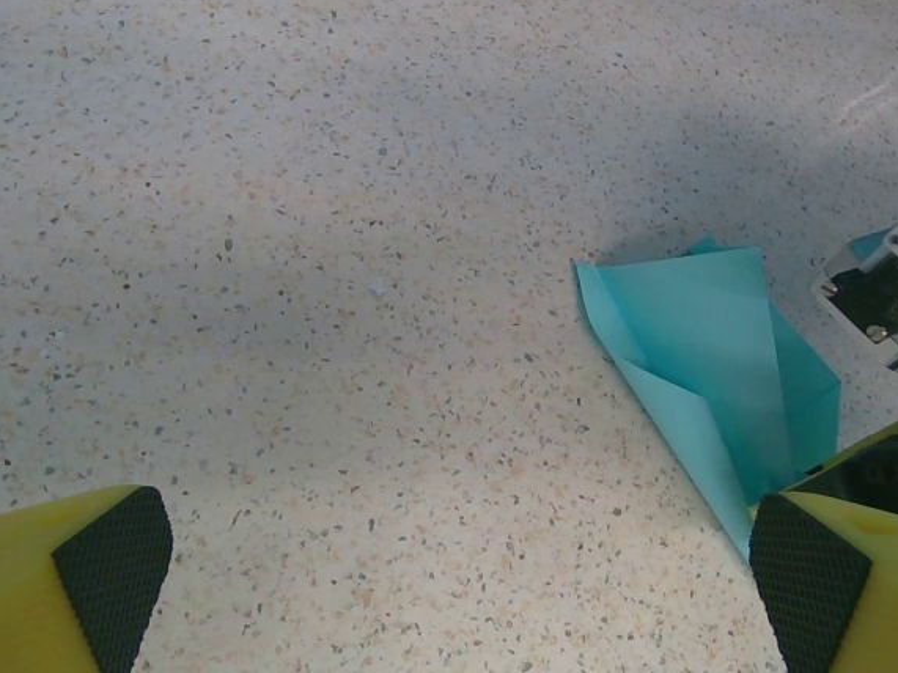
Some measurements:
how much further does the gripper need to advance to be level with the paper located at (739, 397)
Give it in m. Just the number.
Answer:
0.165
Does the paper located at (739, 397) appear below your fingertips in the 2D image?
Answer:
no
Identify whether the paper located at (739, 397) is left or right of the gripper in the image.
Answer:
right
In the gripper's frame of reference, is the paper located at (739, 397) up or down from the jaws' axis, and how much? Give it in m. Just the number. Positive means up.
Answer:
-0.097
